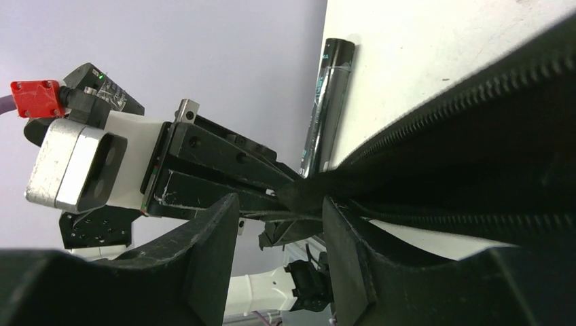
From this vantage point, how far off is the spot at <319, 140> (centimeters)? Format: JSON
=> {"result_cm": 67.7}
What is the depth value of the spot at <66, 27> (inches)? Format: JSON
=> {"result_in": 22.4}
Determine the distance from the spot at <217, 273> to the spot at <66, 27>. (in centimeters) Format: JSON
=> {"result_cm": 69.1}
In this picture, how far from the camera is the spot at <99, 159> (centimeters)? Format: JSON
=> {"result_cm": 14.6}
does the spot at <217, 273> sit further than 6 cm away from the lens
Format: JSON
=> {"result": true}
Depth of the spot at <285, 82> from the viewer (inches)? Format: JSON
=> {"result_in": 30.8}
